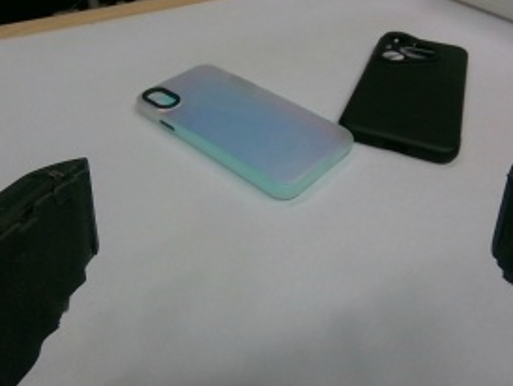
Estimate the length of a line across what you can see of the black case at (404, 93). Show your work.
True size: about 7.4 cm
Endpoints: (358, 82), (462, 108)
Apparent size = sqrt((462 - 358)^2 + (108 - 82)^2) = 107 px
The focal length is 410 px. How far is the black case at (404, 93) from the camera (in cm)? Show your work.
Distance from the camera = focal length * true size / apparent size = 410 * 7.4 / 107 = 28.4 cm
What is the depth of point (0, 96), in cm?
30.8
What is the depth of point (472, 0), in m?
0.45
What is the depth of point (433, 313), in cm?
17.7
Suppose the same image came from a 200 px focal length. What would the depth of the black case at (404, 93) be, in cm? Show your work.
Distance from the camera = focal length * true size / apparent size = 200 * 7.4 / 107 = 13.8 cm
